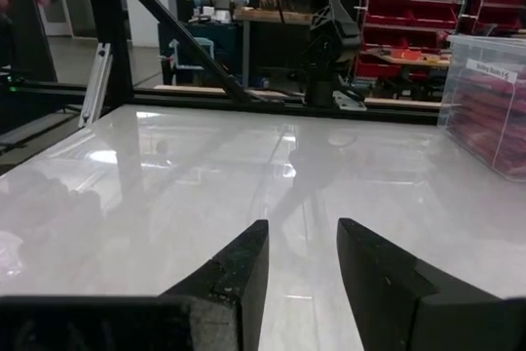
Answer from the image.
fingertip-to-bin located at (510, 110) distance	38.8 cm
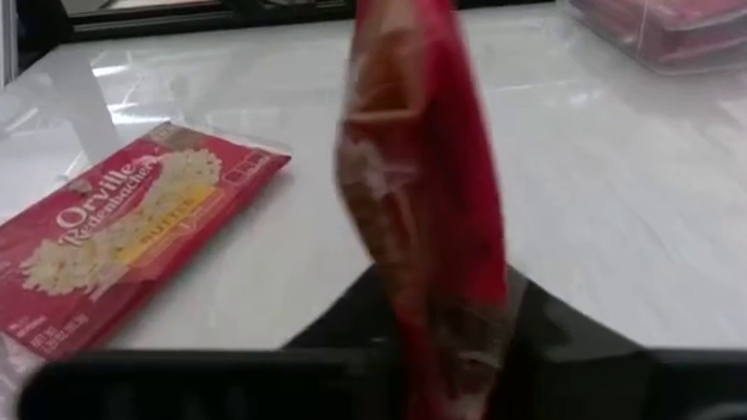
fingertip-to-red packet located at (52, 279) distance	19.2 cm
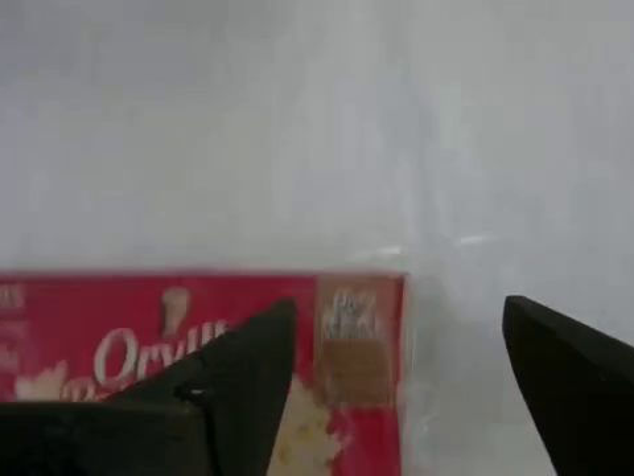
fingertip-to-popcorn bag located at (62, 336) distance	11.6 cm
